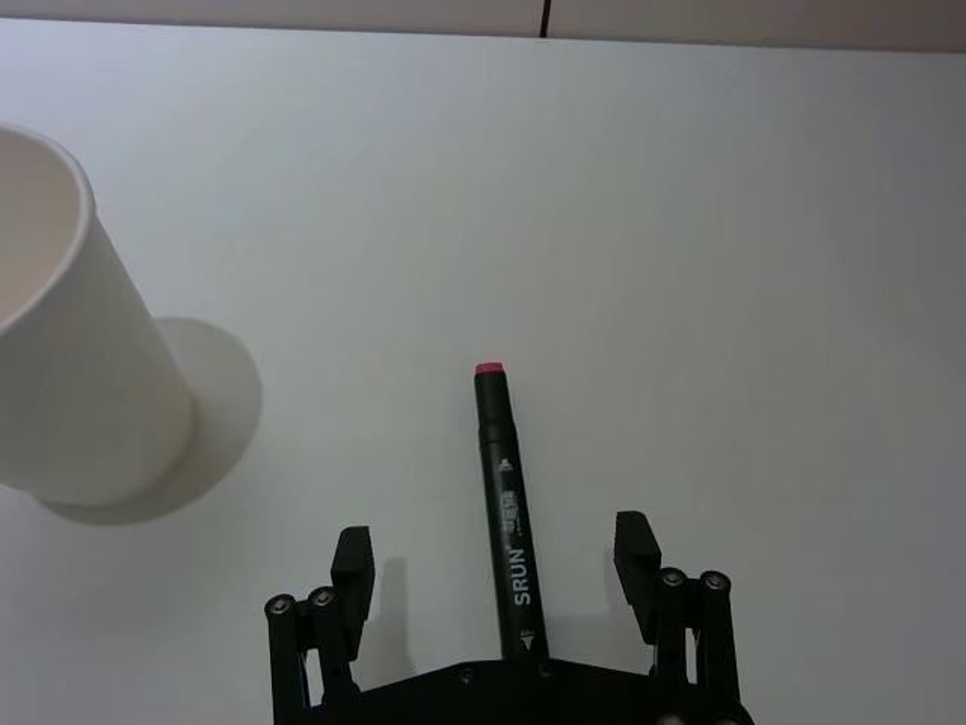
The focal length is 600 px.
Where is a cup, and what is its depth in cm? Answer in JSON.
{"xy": [95, 399], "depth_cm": 17.9}
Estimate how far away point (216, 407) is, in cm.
26.0
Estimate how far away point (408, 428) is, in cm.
25.9
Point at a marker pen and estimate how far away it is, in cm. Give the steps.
Position in the image: (510, 539)
Endpoints: (487, 513), (526, 508)
Apparent size = √((526 − 487)² + (513 − 508)²) = 39 px
Physical size ≈ 1.5 cm
Depth = focal length × physical size / apparent size = 600 × 1.5 / 39 = 23.1 cm
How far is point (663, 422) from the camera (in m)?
0.266
